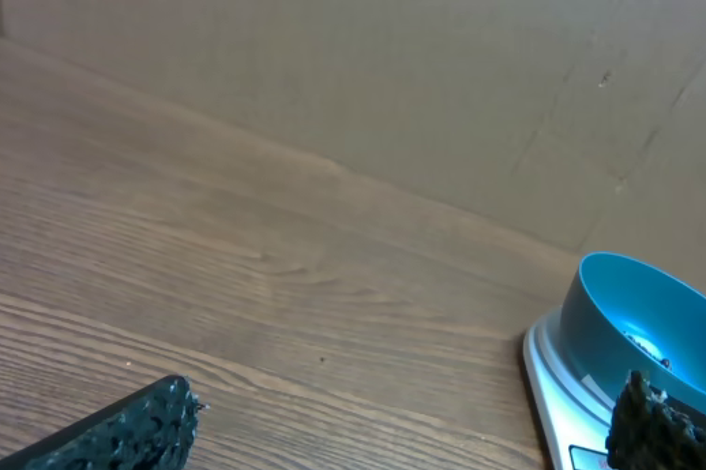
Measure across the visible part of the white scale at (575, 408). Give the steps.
Physical size ≈ 5.0 cm
Opposite edges: (538, 414), (605, 396)
Apparent size = √((605 − 538)² + (414 − 396)²) = 69 px
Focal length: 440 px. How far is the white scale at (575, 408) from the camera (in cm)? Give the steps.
Depth = focal length × physical size / apparent size = 440 × 5.0 / 69 = 31.9 cm
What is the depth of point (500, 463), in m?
0.295
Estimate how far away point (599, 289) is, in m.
0.409
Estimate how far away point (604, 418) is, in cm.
32.3
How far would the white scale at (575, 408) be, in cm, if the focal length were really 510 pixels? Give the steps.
Depth = focal length × physical size / apparent size = 510 × 5.0 / 69 = 37.0 cm
